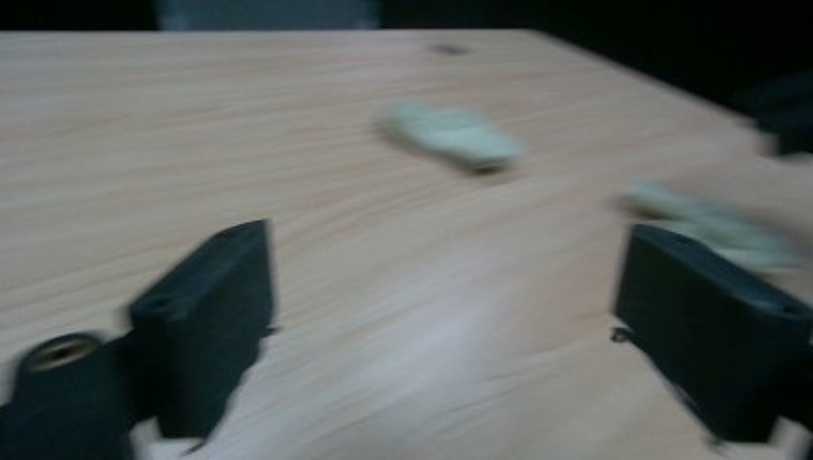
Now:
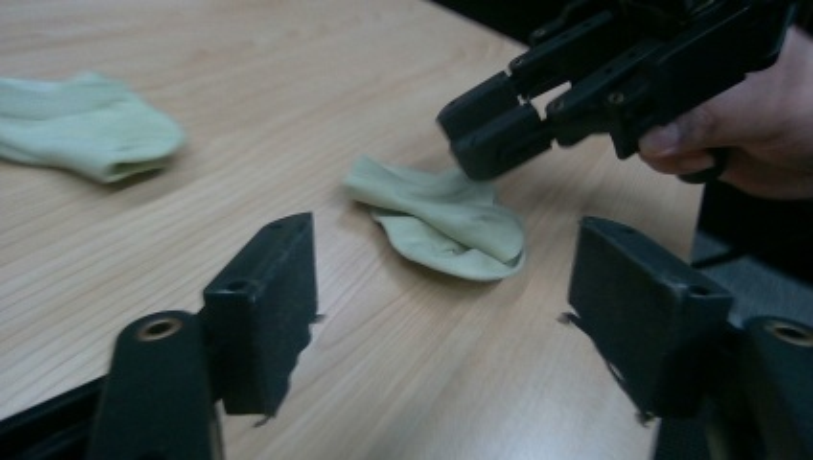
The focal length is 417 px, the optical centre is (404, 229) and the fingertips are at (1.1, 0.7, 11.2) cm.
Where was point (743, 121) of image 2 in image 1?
out of view
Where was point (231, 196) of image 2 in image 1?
[546, 190]
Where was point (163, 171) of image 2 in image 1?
[501, 170]
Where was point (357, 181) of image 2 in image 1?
[646, 192]
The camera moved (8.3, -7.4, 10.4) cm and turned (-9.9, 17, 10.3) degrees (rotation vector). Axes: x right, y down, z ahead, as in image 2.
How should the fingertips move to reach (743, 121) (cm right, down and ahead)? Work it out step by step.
In image 1: out of view, so can't triangulate
Estimated depth ≈ 17.2 cm
Right of the camera ≈ 14.2 cm
Down from the camera ≈ -4.5 cm
Offset = (right, down, depth) - fingertips = (14.2, -4.5, 17.2) - (1.1, 0.7, 11.2) = (13.1, -5.2, 6.0) cm
Is that point where the fingertips would close? no
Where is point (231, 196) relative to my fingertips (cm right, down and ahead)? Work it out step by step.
In image 1: (546, 190)
Lens distortion: small
With the camera's turn undone = (546, 190) rotated by (9.9, -17, -10.3) degrees = (405, 106)
Shift in x = 405 - 231 = 174 px
Pixels from centre = 405 - 404 = 1 px
Depth = (focal length * move right - pixels from centre * move ahead) / shift = (417 * 8.3 - 1 * 10.4) / 174 = (3461.1 - 10.4) / 174 = 3450.7 / 174 = 19.8 cm
Right of the camera = (x - centre x) * depth / focal length = (231 - 404) * 19.8 / 417 = -8.2 cm
Down from the camera = (y - centre y) * depth / focal length = (196 - 229) * 19.8 / 417 = -1.6 cm
Offset = (right, down, depth) - fingertips = (-8.2, -1.6, 19.8) - (1.1, 0.7, 11.2) = (-9.3, -2.3, 8.6) cm
Is that point where the fingertips would close? no
